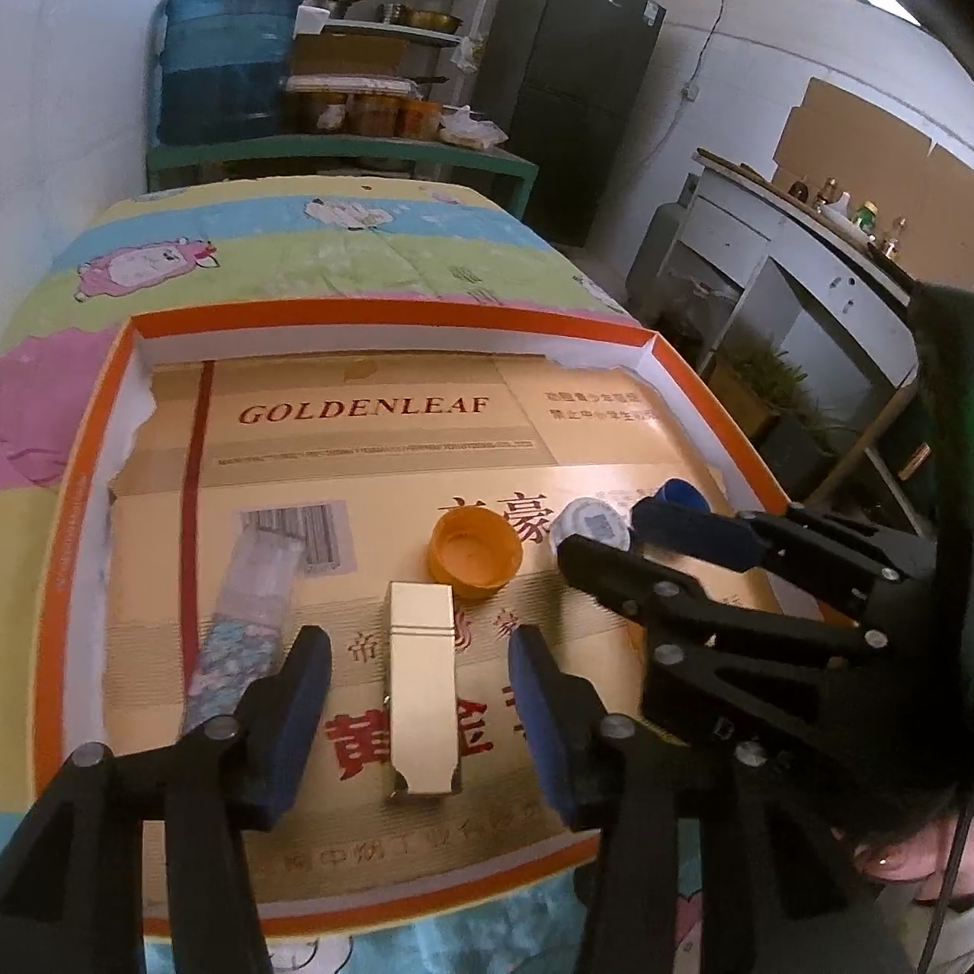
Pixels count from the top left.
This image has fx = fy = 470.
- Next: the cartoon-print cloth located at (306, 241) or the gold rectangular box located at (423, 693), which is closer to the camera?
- The gold rectangular box.
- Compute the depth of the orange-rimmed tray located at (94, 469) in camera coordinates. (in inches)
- 5 inches, roughly.
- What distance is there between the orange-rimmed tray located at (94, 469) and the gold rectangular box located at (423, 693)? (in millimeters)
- About 131 millimeters apart.
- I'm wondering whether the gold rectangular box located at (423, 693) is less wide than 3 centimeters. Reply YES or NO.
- YES
